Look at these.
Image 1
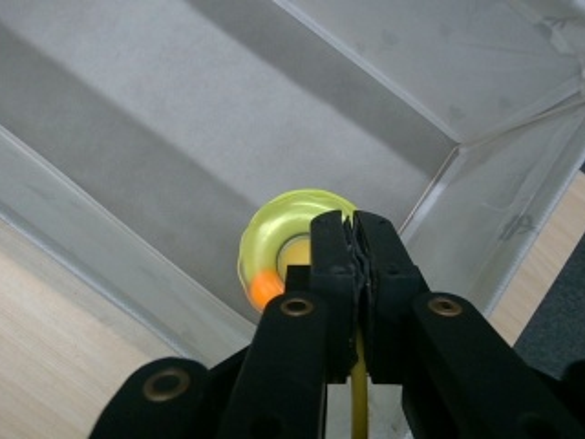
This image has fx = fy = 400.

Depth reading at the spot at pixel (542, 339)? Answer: Roughly 103.2cm
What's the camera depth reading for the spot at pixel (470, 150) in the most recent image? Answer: Roughly 38.0cm
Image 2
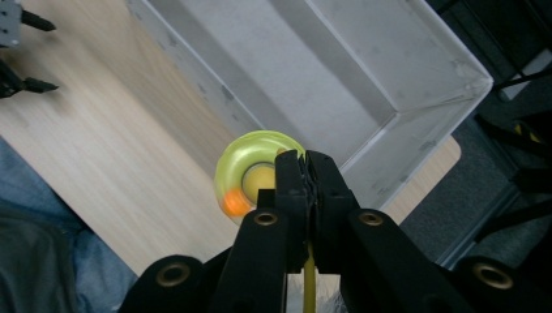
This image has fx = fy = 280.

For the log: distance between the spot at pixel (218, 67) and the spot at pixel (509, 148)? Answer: Roughly 149.2cm
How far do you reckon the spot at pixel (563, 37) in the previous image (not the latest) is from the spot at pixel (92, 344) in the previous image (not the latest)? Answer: Roughly 43.6cm
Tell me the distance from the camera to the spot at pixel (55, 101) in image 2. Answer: Roughly 45.2cm
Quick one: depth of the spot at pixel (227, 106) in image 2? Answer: Roughly 33.5cm
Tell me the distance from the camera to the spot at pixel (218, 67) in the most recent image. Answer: Roughly 49.4cm
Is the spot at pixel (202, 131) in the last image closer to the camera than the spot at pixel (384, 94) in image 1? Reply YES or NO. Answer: NO
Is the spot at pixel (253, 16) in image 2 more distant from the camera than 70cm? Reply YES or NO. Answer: NO
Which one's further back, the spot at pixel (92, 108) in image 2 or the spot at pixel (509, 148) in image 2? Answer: The spot at pixel (509, 148) in image 2
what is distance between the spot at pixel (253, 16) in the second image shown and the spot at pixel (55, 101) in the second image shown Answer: Roughly 36.0cm
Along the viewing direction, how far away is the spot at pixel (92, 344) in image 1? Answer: Roughly 36.9cm
